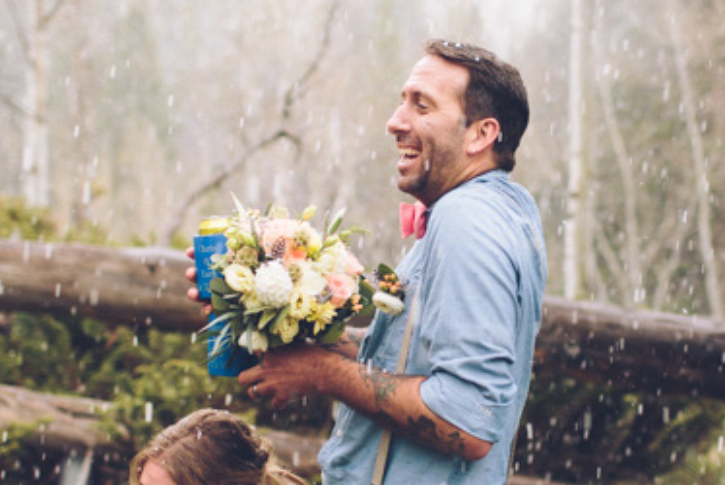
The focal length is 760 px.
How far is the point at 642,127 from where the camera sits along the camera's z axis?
24.2 metres

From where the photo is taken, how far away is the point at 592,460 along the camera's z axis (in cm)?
631

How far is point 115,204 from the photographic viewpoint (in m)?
37.3

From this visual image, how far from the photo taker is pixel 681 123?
23.3m

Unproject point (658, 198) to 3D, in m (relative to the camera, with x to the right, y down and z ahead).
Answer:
(10.14, -1.50, 25.11)

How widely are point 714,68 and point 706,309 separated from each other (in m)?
7.52

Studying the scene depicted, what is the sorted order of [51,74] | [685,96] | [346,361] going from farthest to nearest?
[51,74] > [685,96] > [346,361]

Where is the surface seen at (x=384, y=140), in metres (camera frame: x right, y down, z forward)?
(0.82, -3.50, 26.37)

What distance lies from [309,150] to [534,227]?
890 inches

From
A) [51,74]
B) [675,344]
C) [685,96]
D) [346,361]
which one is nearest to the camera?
[346,361]

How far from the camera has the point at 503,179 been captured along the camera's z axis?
212 cm

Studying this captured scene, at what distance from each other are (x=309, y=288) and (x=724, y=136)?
76.6 feet

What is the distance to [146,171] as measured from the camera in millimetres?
39466

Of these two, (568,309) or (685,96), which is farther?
(685,96)

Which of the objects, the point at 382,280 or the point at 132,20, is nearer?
the point at 382,280

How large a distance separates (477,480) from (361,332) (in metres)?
1.98

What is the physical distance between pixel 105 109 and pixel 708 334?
126 ft

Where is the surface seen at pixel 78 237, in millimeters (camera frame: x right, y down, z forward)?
(-3046, -42, 8607)

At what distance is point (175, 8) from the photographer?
33.3 m

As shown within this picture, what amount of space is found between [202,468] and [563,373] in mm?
3363

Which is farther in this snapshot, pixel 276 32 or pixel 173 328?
pixel 276 32

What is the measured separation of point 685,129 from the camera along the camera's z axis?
2332 cm

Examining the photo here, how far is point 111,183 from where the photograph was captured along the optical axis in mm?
37384
